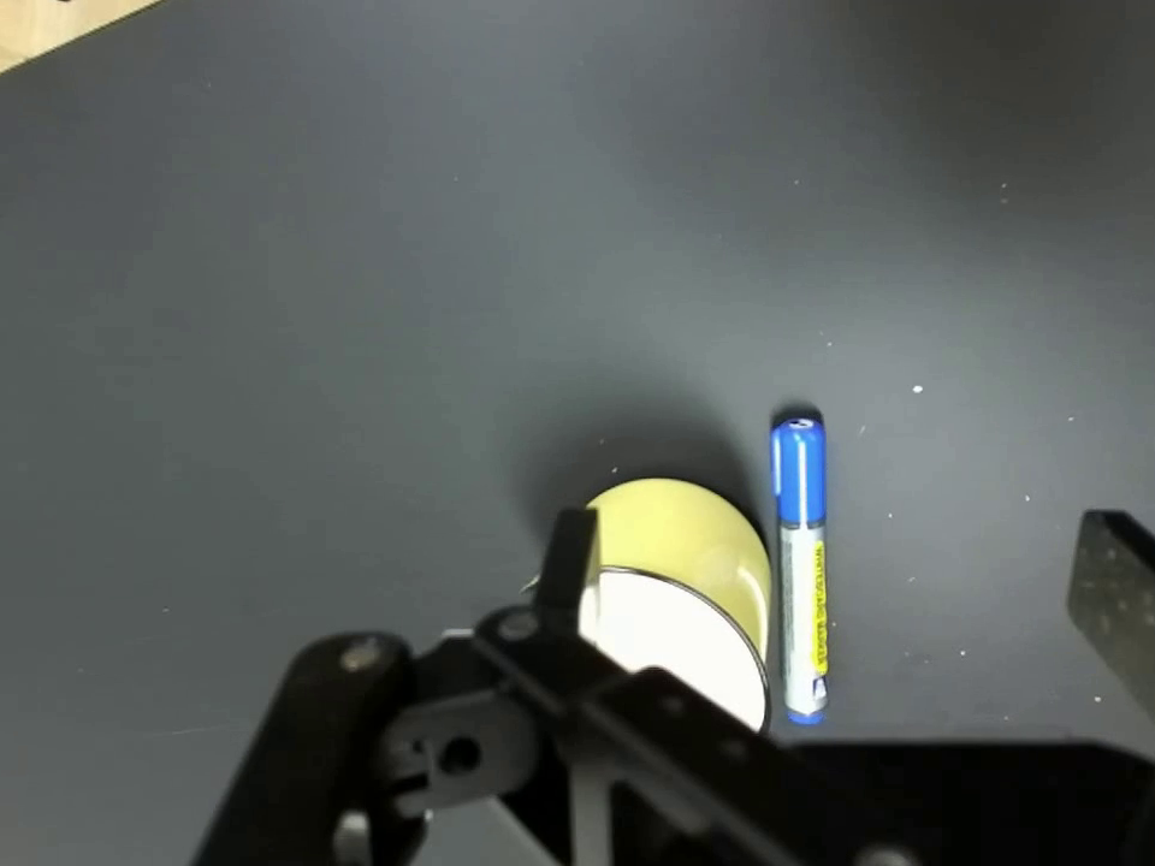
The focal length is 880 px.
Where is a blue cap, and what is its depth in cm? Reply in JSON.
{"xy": [801, 476], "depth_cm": 33.6}
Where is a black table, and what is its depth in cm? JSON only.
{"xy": [298, 301], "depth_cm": 35.1}
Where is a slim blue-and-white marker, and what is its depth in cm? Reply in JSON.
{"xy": [804, 571], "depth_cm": 34.8}
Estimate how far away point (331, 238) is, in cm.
33.9
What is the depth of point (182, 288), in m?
0.36
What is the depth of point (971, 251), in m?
0.31
